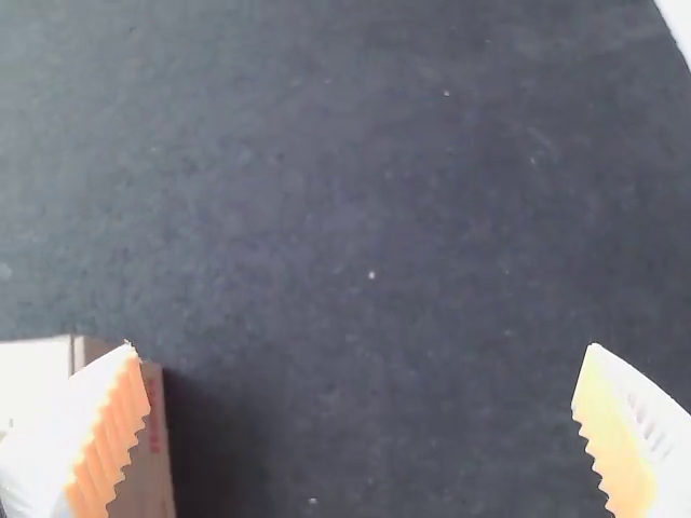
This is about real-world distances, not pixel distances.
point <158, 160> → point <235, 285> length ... 11.0 cm
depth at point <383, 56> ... 37.4 cm
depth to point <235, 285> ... 34.0 cm
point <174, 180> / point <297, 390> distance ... 15.9 cm
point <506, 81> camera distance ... 35.6 cm
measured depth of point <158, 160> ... 37.5 cm
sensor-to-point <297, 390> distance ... 31.8 cm
